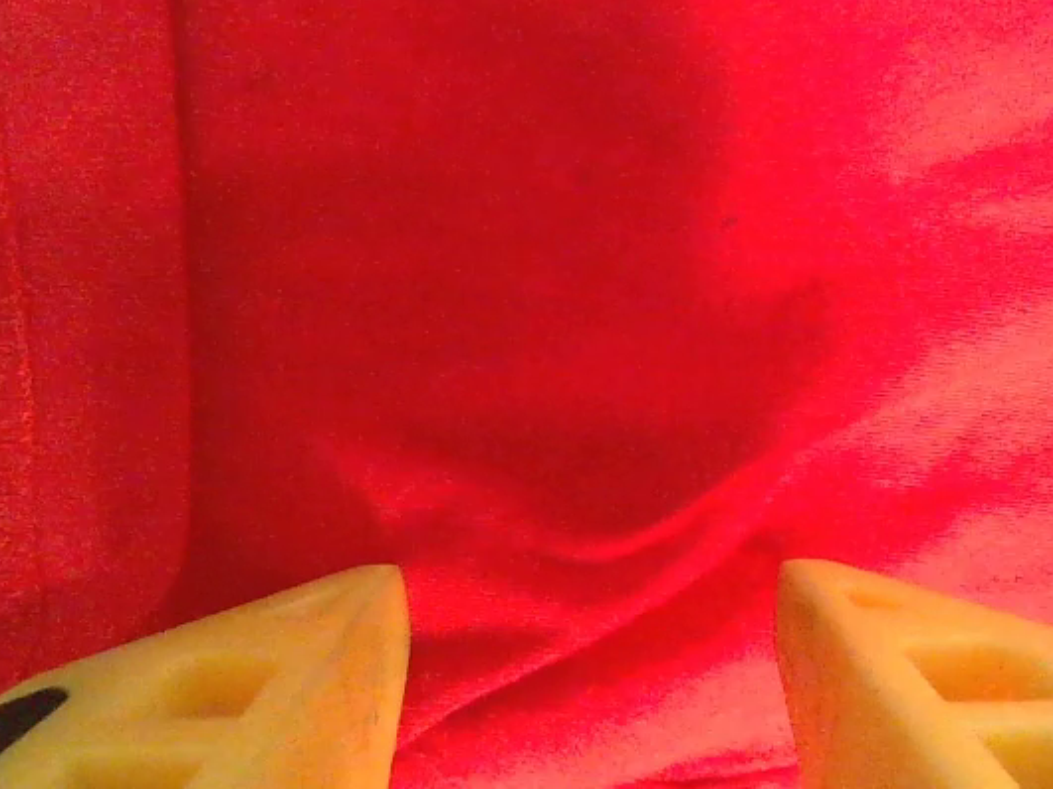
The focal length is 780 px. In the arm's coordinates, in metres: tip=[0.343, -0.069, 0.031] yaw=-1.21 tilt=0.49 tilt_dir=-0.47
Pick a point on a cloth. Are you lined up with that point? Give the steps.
Cloth: pixel (582, 232)
Spot straight below the gripper: (555, 552)
Error right in the picture ~ 0.005 m
Error up in the picture ~ 0.043 m
Picture right, in the arm's axes = (cos(yaw), sin(yaw)) = (cos(-1.21), sin(-1.21)) = (0.353, -0.936)
Picture up, in the arm's axes = (-sin(yaw), cos(yaw)) = (0.936, 0.353)
Move = error right * picture right + error up * picture up = 0.005 * (0.353, -0.936) + 0.043 * (0.936, 0.353) = (0.042, 0.010) m
Goal = tip + move = (0.343, -0.069) + (0.042, 0.010) = (0.385, -0.059) m
Length of the move = sqrt(0.042**2 + 0.010**2) = 0.043 m
Lined up (within 0.02 m)? 0.043 >= 0.02, so no
